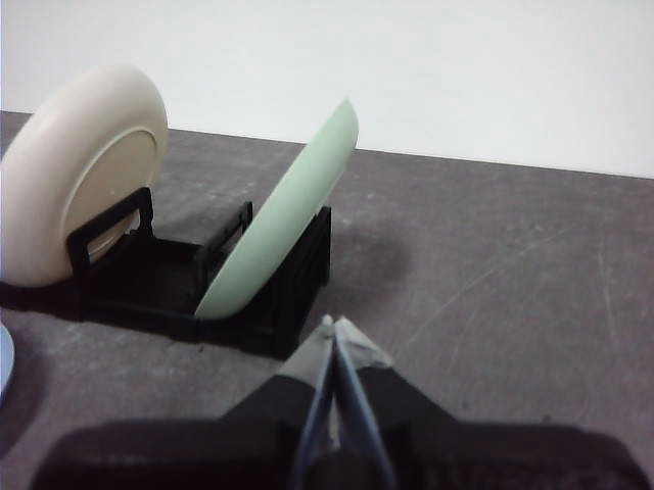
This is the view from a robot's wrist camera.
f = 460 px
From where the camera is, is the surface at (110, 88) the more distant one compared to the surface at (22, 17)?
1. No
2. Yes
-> 1
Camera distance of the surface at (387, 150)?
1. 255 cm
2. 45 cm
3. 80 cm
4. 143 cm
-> 3
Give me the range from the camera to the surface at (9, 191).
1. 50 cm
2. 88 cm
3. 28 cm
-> 3
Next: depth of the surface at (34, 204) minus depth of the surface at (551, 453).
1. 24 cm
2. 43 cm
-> 1
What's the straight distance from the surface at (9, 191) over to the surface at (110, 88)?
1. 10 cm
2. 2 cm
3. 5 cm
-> 1
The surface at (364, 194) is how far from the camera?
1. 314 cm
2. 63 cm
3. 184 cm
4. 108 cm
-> 2
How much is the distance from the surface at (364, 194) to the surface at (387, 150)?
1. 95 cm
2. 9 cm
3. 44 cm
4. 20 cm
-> 4
